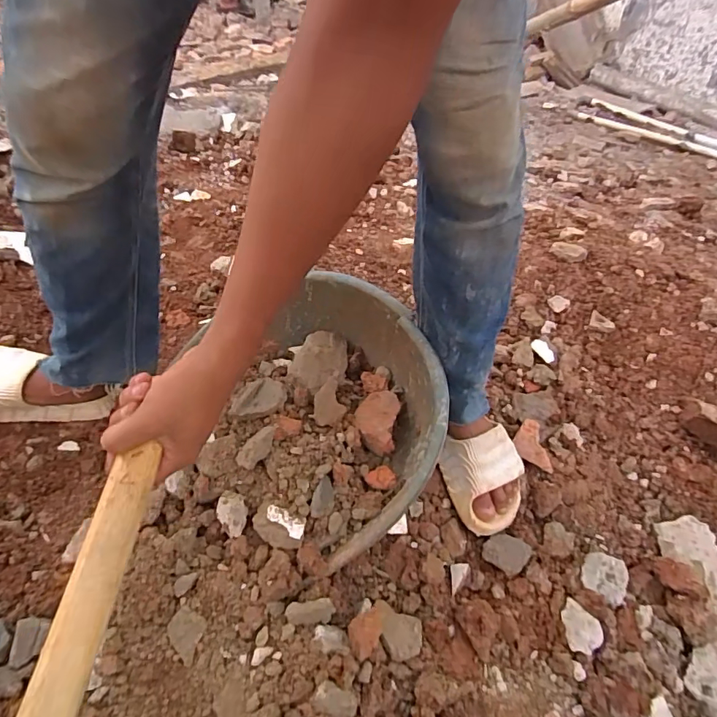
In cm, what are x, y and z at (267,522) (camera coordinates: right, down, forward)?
(-11.9, 21.4, 61.8)

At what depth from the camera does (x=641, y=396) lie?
3.146 ft

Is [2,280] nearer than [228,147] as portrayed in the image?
Yes

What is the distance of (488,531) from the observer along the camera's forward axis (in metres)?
0.71

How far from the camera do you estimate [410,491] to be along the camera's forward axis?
24.89 inches

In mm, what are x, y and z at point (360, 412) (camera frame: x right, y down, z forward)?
(3, 82, 714)

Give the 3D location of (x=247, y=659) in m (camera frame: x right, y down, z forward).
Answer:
(-0.132, 0.360, 0.569)

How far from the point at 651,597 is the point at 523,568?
0.710 ft

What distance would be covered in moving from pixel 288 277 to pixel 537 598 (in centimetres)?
60.9

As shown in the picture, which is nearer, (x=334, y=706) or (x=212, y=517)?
(x=334, y=706)

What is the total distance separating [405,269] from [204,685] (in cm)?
88.9

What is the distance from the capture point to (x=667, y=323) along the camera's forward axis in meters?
1.03

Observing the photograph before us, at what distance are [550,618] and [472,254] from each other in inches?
20.14

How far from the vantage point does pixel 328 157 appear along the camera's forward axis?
290 millimetres

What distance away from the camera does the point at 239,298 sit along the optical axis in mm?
345

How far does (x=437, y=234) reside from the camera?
0.57 meters

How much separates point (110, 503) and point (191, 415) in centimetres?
8.2

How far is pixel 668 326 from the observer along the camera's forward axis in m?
1.03

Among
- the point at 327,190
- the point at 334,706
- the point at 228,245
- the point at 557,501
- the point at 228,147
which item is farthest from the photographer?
the point at 228,147

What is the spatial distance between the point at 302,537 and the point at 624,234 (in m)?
1.24

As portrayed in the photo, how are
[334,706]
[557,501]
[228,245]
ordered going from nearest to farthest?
[334,706]
[557,501]
[228,245]

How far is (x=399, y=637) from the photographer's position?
612mm

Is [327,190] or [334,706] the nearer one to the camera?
[327,190]
